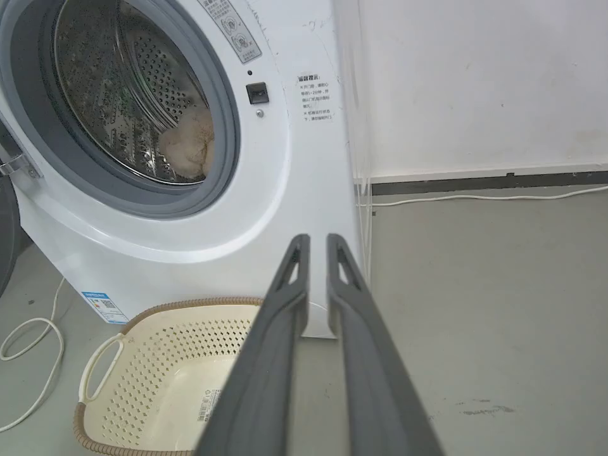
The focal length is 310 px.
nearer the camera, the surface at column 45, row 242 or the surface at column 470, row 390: the surface at column 470, row 390
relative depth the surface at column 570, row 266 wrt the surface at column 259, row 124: 0.275m
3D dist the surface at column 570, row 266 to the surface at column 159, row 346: 0.865m
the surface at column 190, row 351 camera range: 0.619m
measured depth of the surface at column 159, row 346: 0.591m
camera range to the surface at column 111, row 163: 0.546m
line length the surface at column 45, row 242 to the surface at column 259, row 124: 0.502m
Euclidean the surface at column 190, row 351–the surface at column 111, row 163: 0.384m
